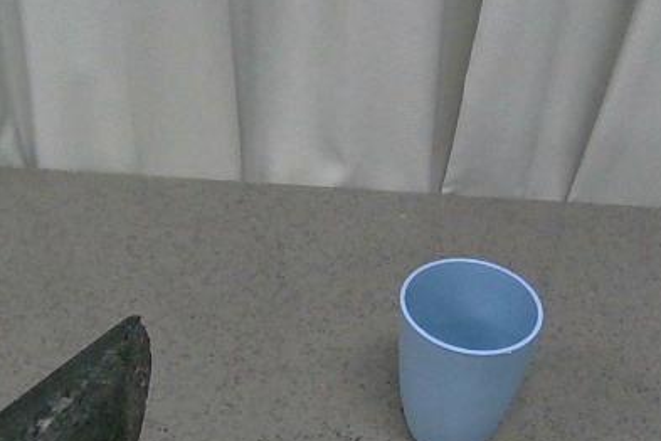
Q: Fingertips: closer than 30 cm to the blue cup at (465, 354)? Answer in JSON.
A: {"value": true}
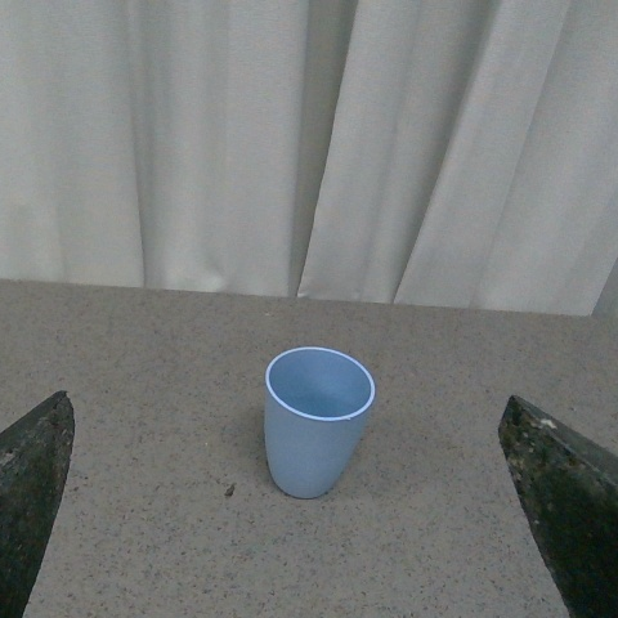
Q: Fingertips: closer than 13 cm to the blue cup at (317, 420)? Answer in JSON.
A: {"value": false}
